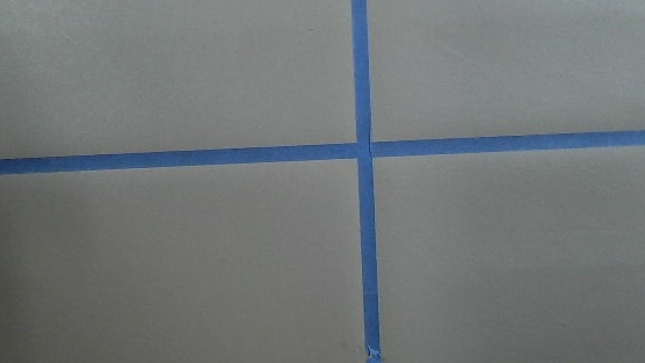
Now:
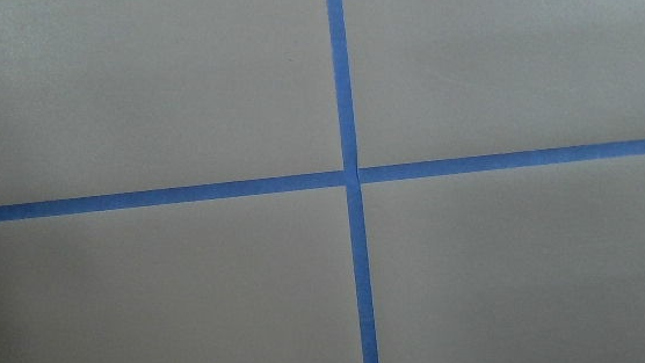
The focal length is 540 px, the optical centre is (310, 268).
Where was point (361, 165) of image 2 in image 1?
[374, 139]
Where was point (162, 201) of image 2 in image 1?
[175, 163]
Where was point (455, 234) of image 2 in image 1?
[462, 213]
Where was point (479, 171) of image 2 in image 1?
[491, 151]
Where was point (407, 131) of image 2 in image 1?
[422, 107]
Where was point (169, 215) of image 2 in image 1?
[181, 177]
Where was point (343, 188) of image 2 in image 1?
[355, 161]
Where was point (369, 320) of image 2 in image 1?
[372, 293]
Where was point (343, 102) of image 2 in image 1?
[360, 75]
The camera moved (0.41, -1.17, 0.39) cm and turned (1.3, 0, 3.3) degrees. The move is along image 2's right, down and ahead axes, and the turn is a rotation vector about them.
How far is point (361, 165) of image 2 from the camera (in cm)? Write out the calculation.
In image 1: (374, 139)
Lens distortion: small
Corrected for the turn = (374, 139) rotated by (-1.3, 0, -3.3) degrees = (367, 148)
Disparity in y = 148 - 165 = -17 px
Pixels from centre = 148 - 268 = -120 px
Depth = (focal length × move down - pixels from centre × move ahead) / disparity = (540 × (-1.17) - (-120) × 0.39) / (-17) = (-631.8 - (-46.8)) / (-17) = -585 / (-17) = 34.4 cm
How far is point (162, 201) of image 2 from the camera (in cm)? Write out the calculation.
In image 1: (175, 163)
Lens distortion: small
Corrected for the turn = (175, 163) rotated by (-1.3, 0, -3.3) degrees = (170, 184)
Disparity in y = 184 - 201 = -17 px
Pixels from centre = 184 - 268 = -84 px
Depth = (focal length × move down - pixels from centre × move ahead) / disparity = (540 × (-1.17) - (-84) × 0.39) / (-17) = (-631.8 - (-32.76)) / (-17) = -599.04 / (-17) = 35.2 cm
